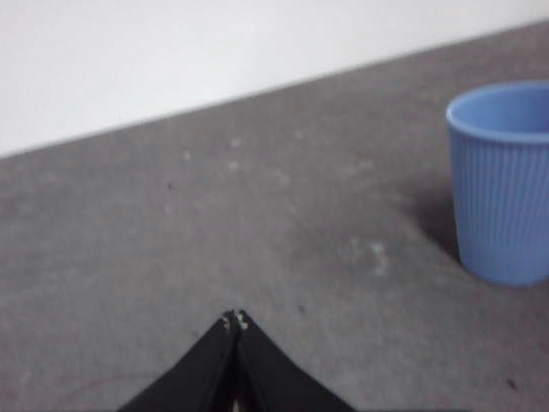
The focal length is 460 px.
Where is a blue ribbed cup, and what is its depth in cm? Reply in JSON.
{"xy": [499, 122], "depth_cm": 29.2}
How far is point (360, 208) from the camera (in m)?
0.397
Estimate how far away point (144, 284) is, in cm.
36.3
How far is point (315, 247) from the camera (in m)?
0.362
